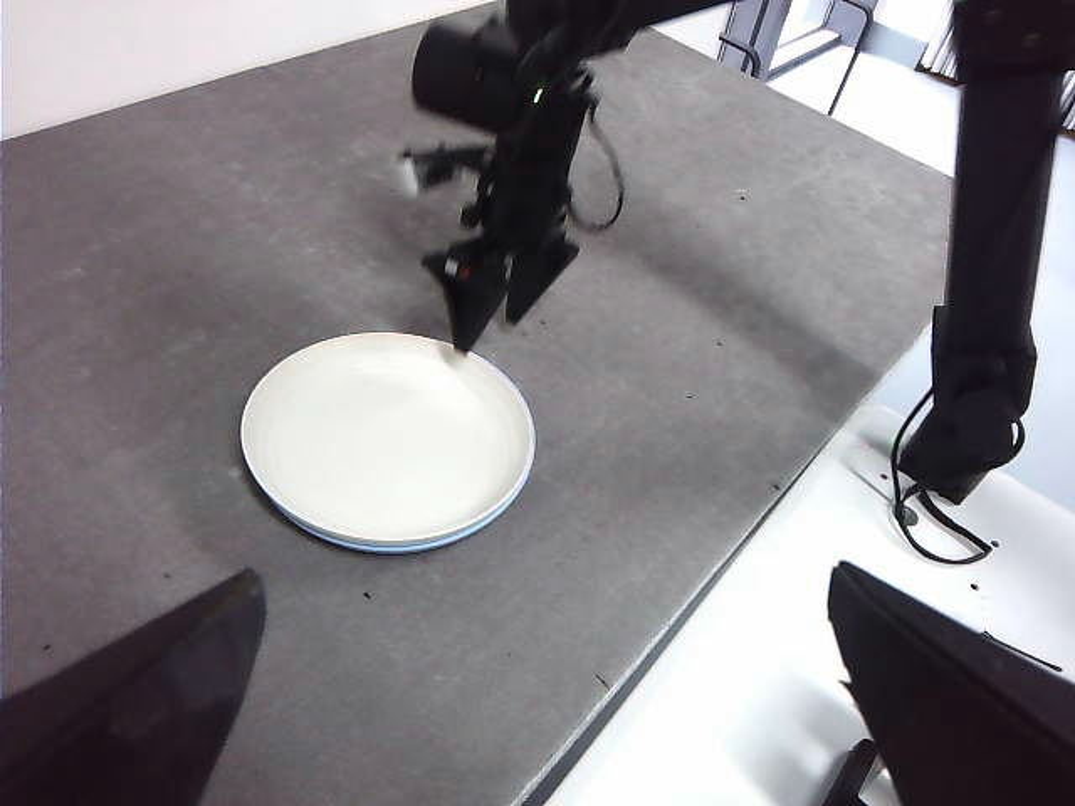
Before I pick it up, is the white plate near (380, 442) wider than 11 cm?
yes
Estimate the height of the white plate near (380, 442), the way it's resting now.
roughly 2.2 cm
